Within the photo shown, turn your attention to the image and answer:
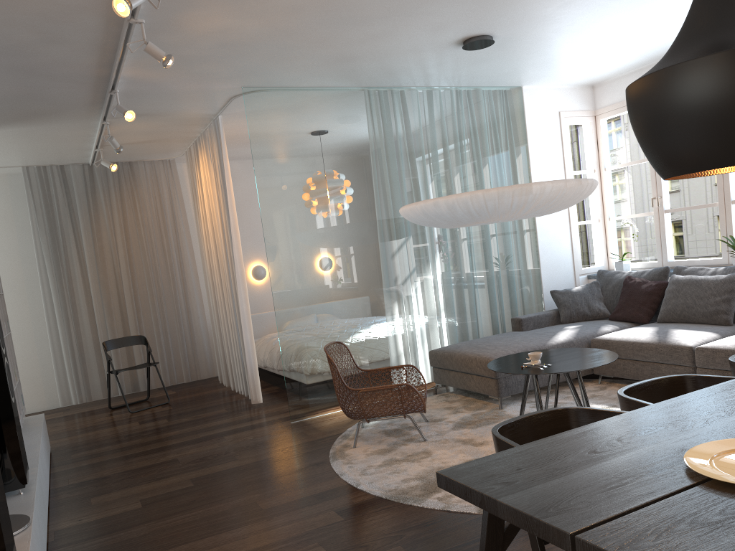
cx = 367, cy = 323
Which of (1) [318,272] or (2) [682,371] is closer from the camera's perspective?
(2) [682,371]

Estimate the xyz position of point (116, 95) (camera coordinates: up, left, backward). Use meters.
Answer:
(1.68, 1.84, -4.66)

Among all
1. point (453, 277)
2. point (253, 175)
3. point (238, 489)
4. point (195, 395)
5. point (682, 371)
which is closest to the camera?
point (238, 489)

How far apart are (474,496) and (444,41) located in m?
3.89

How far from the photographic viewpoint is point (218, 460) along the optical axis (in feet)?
15.0

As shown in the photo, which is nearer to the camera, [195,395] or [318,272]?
[318,272]

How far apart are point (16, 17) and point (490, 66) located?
365 centimetres

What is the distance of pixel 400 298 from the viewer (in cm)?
581

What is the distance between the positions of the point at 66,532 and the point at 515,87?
5.46 metres

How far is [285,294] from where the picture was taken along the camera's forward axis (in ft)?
17.5

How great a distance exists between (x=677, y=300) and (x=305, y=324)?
311 cm

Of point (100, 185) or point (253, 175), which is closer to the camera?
point (100, 185)

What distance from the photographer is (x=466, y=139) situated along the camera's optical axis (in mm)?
6056

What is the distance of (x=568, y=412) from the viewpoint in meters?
2.35

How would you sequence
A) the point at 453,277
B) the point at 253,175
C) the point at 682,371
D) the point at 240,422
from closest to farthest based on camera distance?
1. the point at 682,371
2. the point at 240,422
3. the point at 453,277
4. the point at 253,175

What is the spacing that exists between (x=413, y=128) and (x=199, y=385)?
411 cm

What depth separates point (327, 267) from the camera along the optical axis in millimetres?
5484

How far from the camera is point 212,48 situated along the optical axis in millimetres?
4149

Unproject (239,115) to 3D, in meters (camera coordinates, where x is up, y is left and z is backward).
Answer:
(1.97, 1.21, -6.01)

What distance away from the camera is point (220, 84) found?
4.96 m

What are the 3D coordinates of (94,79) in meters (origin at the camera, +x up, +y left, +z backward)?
(1.71, 1.92, -4.47)

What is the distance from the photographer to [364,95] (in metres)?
5.57

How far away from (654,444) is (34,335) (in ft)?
24.1
